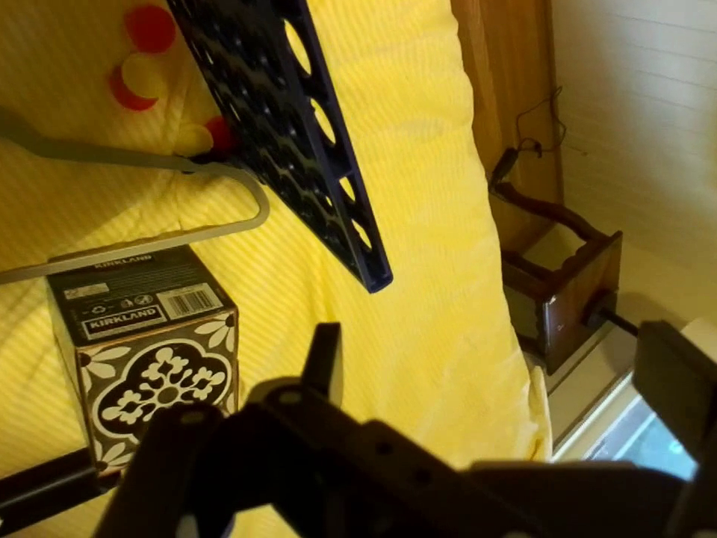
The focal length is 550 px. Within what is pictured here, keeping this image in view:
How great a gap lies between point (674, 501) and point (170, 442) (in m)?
0.086

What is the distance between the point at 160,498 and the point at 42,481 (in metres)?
0.522

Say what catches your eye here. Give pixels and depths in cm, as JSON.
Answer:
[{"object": "upright dark-blue plastic board", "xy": [282, 119], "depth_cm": 27.0}]

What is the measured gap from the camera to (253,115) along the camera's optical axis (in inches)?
12.71

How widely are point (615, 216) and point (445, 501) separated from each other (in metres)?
2.274

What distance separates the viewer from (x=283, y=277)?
57.0 cm

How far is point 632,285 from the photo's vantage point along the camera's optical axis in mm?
2283

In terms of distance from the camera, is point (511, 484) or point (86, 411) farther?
point (86, 411)

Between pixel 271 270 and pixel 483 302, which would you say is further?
pixel 483 302

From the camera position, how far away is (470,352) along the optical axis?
33.46 inches

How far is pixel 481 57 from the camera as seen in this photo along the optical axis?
1692 millimetres

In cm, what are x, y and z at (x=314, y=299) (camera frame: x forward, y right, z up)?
(60.8, -4.8, -3.3)

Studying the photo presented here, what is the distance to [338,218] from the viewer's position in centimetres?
27.3

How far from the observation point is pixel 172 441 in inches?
3.99

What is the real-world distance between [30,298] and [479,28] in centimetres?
153.1

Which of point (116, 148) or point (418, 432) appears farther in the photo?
point (418, 432)

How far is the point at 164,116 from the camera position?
434mm

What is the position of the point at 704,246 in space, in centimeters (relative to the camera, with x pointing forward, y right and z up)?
(185.5, 121.4, 8.0)
